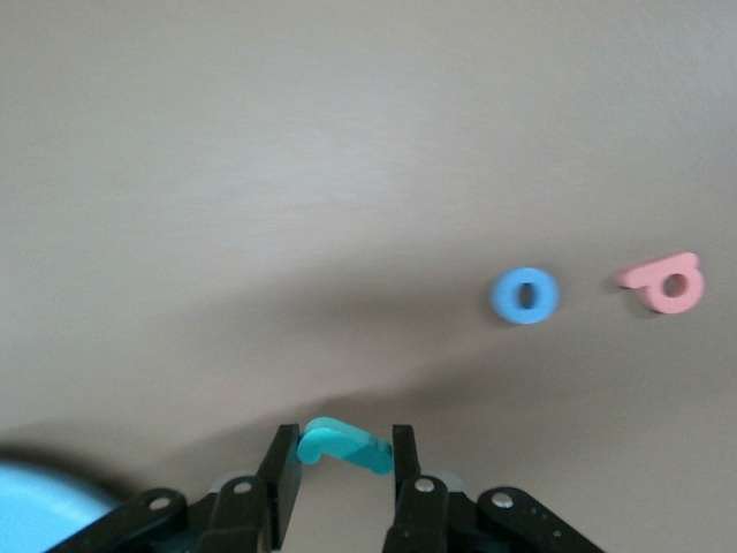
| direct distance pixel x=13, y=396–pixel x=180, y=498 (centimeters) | 13.6 |
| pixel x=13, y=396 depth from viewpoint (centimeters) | 19.3 |
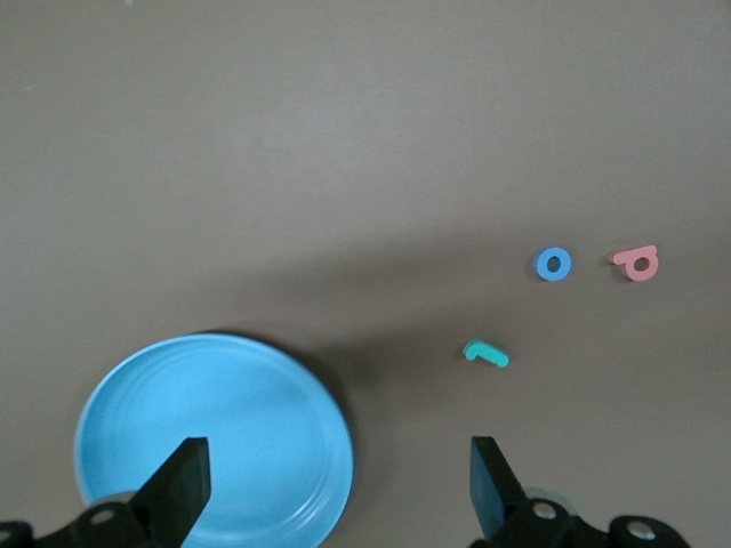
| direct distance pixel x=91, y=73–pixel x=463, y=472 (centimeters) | 39.4 |
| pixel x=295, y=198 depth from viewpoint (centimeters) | 30.9 |
